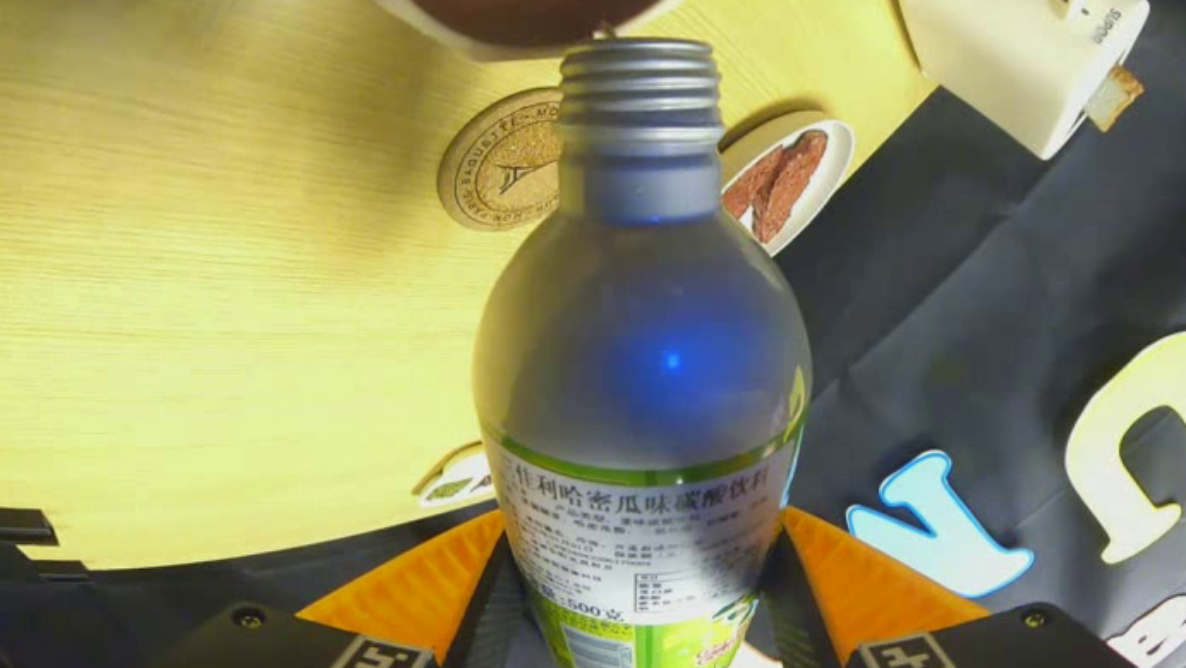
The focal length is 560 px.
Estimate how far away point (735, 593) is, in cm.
10.5
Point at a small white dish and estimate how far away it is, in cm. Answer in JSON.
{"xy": [778, 133], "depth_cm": 38.7}
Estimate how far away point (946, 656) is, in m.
0.060
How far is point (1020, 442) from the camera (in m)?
0.552
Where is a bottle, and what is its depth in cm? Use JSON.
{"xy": [641, 334], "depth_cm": 7.8}
